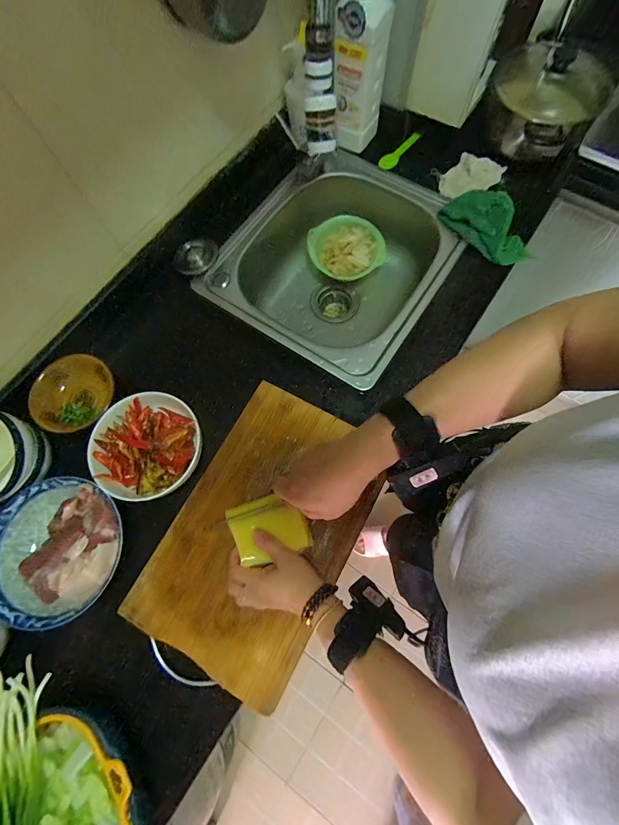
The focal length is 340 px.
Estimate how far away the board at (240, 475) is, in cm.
48.1
